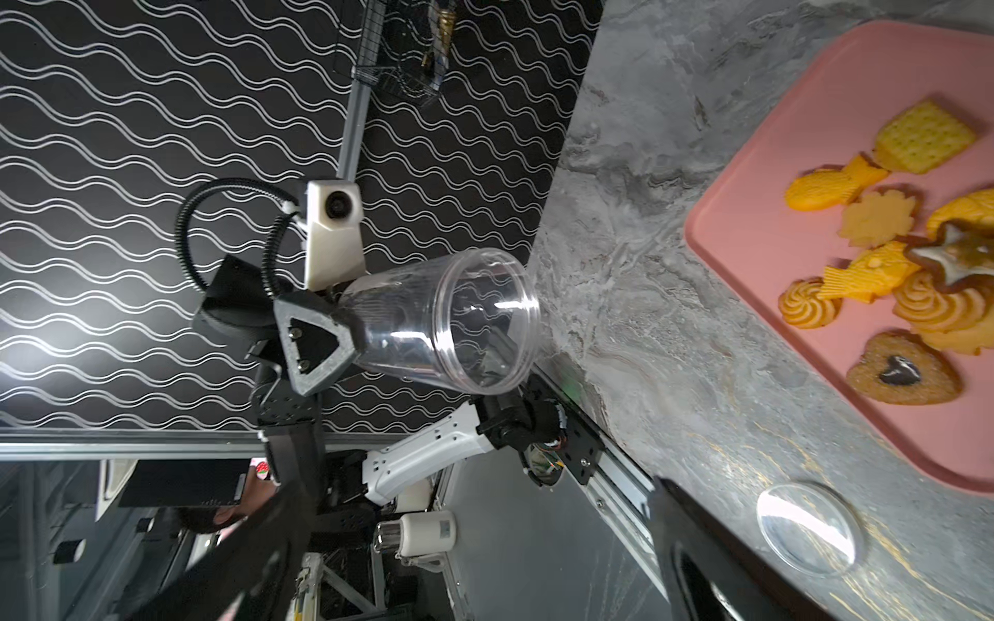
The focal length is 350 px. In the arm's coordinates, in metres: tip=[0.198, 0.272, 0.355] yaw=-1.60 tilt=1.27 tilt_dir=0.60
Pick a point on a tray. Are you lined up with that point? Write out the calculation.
Tray: pixel (754, 216)
Going straight down, the gripper lands at: (922, 487)
Gap right in the picture ≈ -0.033 m
Gap up in the picture ≈ 0.235 m
Picture right, in the arm's axes = (cos(yaw), sin(yaw)) = (cos(-1.60), sin(-1.60)) = (-0.029, -1.000)
Picture up, in the arm's axes = (-sin(yaw), cos(yaw)) = (1.000, -0.029)
Move = gap right * picture right + gap up * picture up = -0.033 * (-0.029, -1.000) + 0.235 * (1.000, -0.029) = (0.236, 0.026) m
New position = tip + move = (0.198, 0.272) + (0.236, 0.026) = (0.434, 0.298) m
Distance to move = sqrt(0.236^2 + 0.026^2) = 0.237 m
Lined up (within 0.02 m)? 0.237 >= 0.02, so no
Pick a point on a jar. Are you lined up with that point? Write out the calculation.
Jar: pixel (441, 322)
Going straight down, the gripper lands at: (922, 487)
Gap right in the picture ≈ -0.040 m
Gap up in the picture ≈ 0.064 m
Picture right, in the arm's axes = (cos(yaw), sin(yaw)) = (cos(-1.60), sin(-1.60)) = (-0.029, -1.000)
Picture up, in the arm's axes = (-sin(yaw), cos(yaw)) = (1.000, -0.029)
Move = gap right * picture right + gap up * picture up = -0.040 * (-0.029, -1.000) + 0.064 * (1.000, -0.029) = (0.065, 0.038) m
New position = tip + move = (0.198, 0.272) + (0.065, 0.038) = (0.263, 0.310) m
Distance to move = sqrt(0.065^2 + 0.038^2) = 0.075 m
Lined up (within 0.02 m)? 0.075 >= 0.02, so no
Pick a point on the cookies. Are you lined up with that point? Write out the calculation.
Cookies: pixel (881, 257)
Going straight down, the gripper lands at: (922, 487)
Gap right in the picture ≈ 0.036 m, ignoring height (the point only appears left of the landing spot because of the viewpoint)
Gap up in the picture ≈ 0.147 m
Picture right, in the arm's axes = (cos(yaw), sin(yaw)) = (cos(-1.60), sin(-1.60)) = (-0.029, -1.000)
Picture up, in the arm's axes = (-sin(yaw), cos(yaw)) = (1.000, -0.029)
Move = gap right * picture right + gap up * picture up = 0.036 * (-0.029, -1.000) + 0.147 * (1.000, -0.029) = (0.146, -0.040) m
New position = tip + move = (0.198, 0.272) + (0.146, -0.040) = (0.344, 0.232) m
Distance to move = sqrt(0.146^2 + (-0.040)^2) = 0.151 m
Lined up (within 0.02 m)? 0.151 >= 0.02, so no
